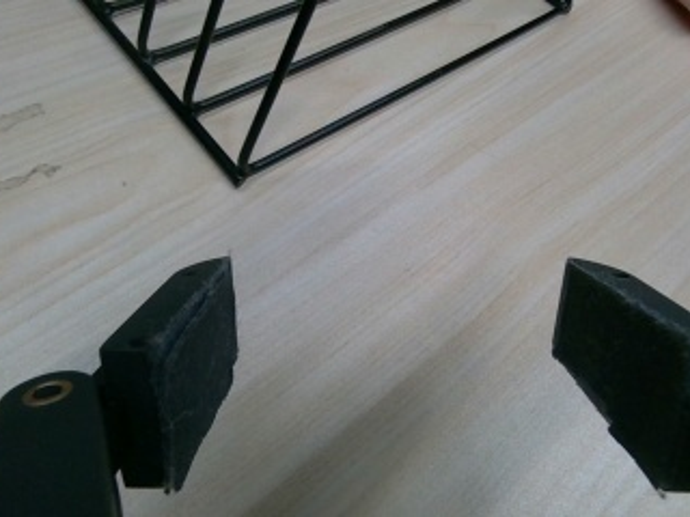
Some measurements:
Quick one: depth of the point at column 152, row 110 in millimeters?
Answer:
167 millimetres.
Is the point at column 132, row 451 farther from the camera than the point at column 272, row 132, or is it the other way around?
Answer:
The point at column 272, row 132.
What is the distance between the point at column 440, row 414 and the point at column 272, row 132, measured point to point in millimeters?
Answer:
112 millimetres.
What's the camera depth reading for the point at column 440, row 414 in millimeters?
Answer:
131 millimetres.
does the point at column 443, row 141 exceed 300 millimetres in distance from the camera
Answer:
No.
